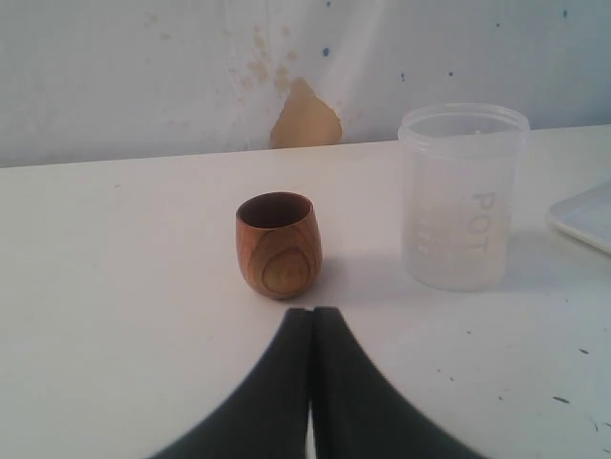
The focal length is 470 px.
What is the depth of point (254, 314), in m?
0.395
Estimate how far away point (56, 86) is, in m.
0.685
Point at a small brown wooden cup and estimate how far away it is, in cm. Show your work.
Location: (279, 245)
Opposite edges: (272, 192), (285, 299)
Size in the image = sqrt((285 - 272)^2 + (299 - 192)^2) = 108 px
Physical size ≈ 9.4 cm
Distance = focal length * physical size / size in the image = 470 * 9.4 / 108 = 40.9 cm
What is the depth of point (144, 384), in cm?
33.8
